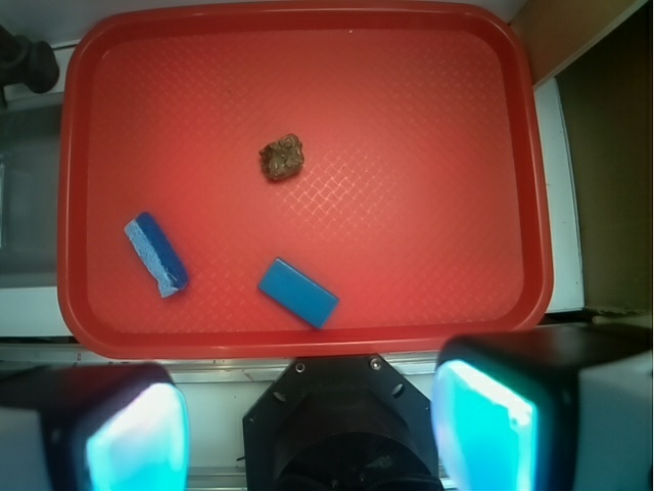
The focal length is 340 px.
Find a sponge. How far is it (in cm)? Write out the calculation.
Location: (156, 254)
Edges: (136, 218), (178, 291)
Apparent span = √((178 − 136)² + (291 − 218)²) = 84 px
Physical span ≈ 6.3 cm
Depth = focal length × physical span ÷ apparent span = 340 × 6.3 ÷ 84 = 25.5 cm
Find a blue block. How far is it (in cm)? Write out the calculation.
Location: (297, 294)
Edges: (267, 272), (330, 315)
Apparent span = √((330 − 267)² + (315 − 272)²) = 76 px
Physical span ≈ 5.8 cm
Depth = focal length × physical span ÷ apparent span = 340 × 5.8 ÷ 76 = 25.9 cm
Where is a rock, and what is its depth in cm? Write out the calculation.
Location: (282, 157)
Edges: (262, 169), (301, 149)
Apparent span = √((301 − 262)² + (169 − 149)²) = 44 px
Physical span ≈ 3.5 cm
Depth = focal length × physical span ÷ apparent span = 340 × 3.5 ÷ 44 = 27.0 cm
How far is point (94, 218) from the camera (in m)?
0.27
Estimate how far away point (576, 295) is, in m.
0.28
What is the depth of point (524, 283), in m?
0.27
